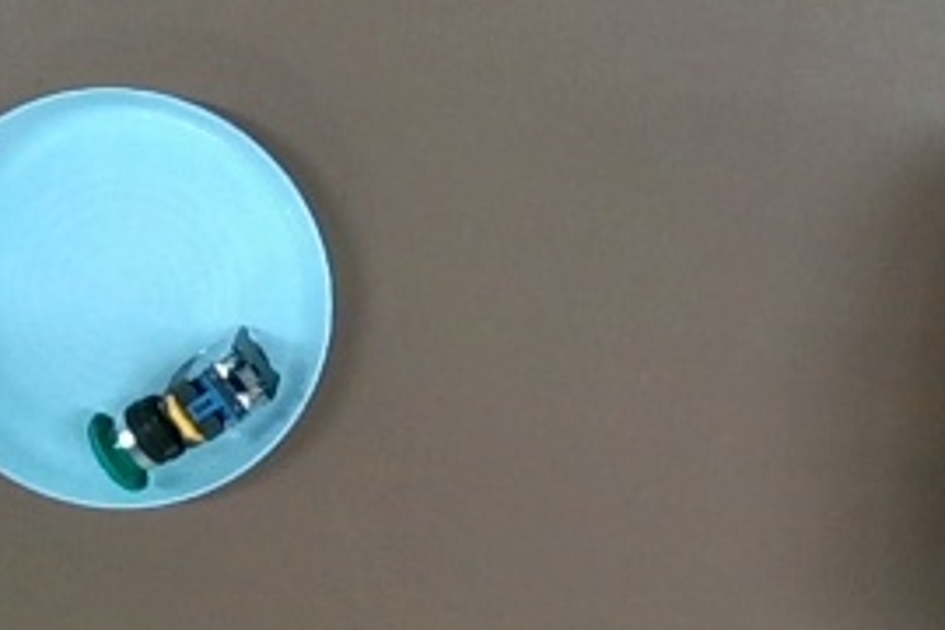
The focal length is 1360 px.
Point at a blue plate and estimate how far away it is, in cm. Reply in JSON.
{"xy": [50, 260], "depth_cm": 59.3}
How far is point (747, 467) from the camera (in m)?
0.615
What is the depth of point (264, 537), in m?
0.614
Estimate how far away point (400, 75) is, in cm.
58.8
